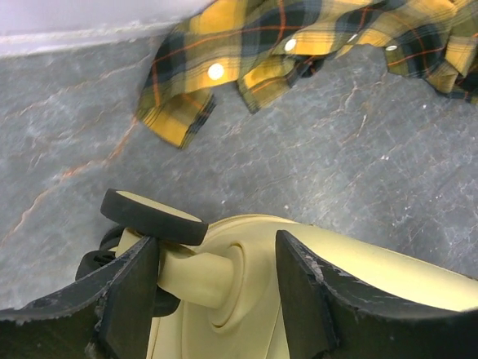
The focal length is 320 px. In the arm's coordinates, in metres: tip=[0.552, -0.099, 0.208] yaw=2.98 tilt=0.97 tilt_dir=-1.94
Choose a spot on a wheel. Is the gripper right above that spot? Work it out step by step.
Wheel: at (150, 218)
Going straight down, the gripper lands at: (164, 224)
Error right in the picture ≈ -0.031 m
Error up in the picture ≈ 0.008 m
Picture right, in the arm's axes = (cos(yaw), sin(yaw)) = (cos(2.98), sin(2.98)) = (-0.987, 0.161)
Picture up, in the arm's axes = (-sin(yaw), cos(yaw)) = (-0.161, -0.987)
Move = error right × picture right + error up × picture up = -0.031 × (-0.987, 0.161) + 0.008 × (-0.161, -0.987) = (0.029, -0.013) m
New position = tip + move = (0.552, -0.099) + (0.029, -0.013) = (0.581, -0.112) m
Distance to move = √(0.029² + (-0.013)²) = 0.032 m
Lined up (within 0.02 m)? 0.032 ≥ 0.02, so no
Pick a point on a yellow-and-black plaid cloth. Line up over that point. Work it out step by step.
Yellow-and-black plaid cloth: at (261, 44)
Going straight down, the gripper lands at: (164, 224)
Error right in the picture ≈ 0.075 m
Error up in the picture ≈ 0.163 m
Picture right, in the arm's axes = (cos(yaw), sin(yaw)) = (cos(2.98), sin(2.98)) = (-0.987, 0.161)
Picture up, in the arm's axes = (-sin(yaw), cos(yaw)) = (-0.161, -0.987)
Move = error right × picture right + error up × picture up = 0.075 × (-0.987, 0.161) + 0.163 × (-0.161, -0.987) = (-0.100, -0.149) m
New position = tip + move = (0.552, -0.099) + (-0.100, -0.149) = (0.452, -0.248) m
Distance to move = √((-0.100)² + (-0.149)²) = 0.179 m
Lined up already (within 0.02 m)? 0.179 ≥ 0.02, so no
